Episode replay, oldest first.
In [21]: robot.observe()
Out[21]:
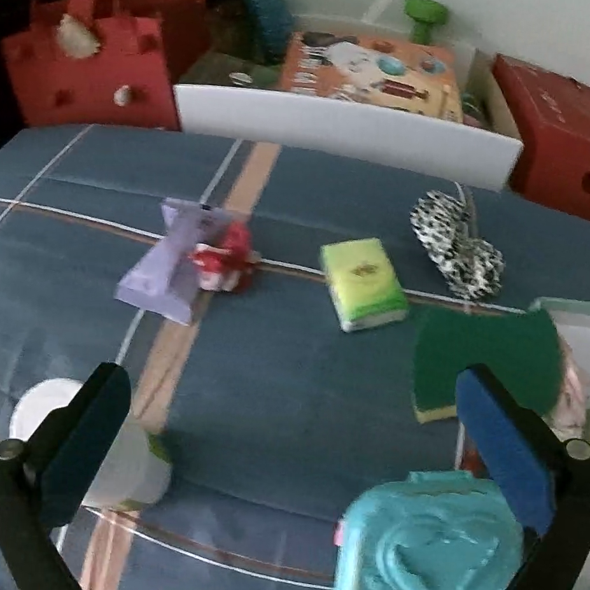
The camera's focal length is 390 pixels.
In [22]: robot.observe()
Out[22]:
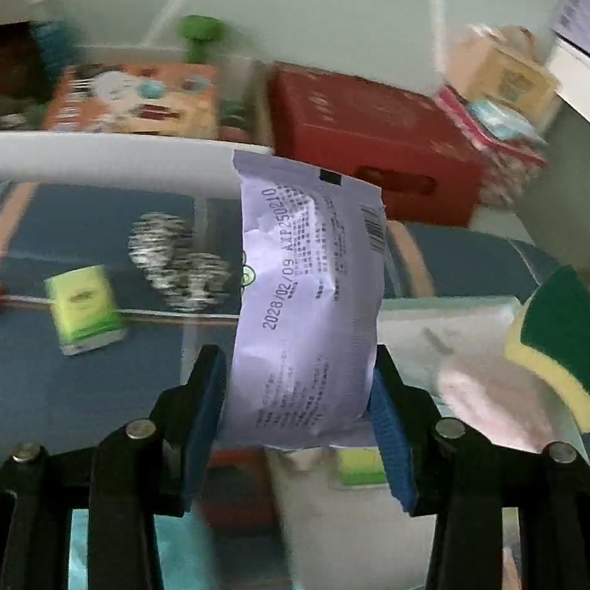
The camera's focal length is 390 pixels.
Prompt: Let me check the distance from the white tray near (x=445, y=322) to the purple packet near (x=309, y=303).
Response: Best guess: 0.314 m.

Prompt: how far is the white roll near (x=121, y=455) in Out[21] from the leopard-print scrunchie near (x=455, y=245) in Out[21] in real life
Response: It's about 0.265 m.

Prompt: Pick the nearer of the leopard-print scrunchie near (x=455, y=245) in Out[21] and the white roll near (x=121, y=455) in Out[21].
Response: Looks like the white roll.

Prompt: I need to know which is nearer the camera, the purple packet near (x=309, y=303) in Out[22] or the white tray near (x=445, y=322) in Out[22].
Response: The purple packet is nearer the lens.

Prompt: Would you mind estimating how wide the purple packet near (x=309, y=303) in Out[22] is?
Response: roughly 0.040 m

